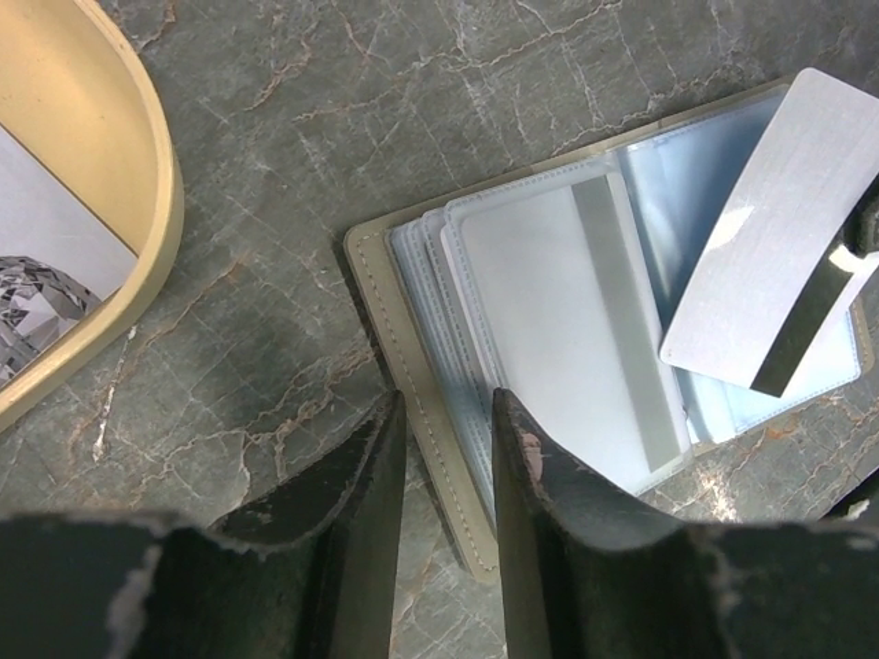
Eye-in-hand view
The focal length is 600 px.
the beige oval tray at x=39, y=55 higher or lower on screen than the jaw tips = higher
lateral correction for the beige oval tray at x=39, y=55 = left
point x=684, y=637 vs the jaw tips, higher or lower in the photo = lower
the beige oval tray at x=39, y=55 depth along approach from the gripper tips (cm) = 4.4
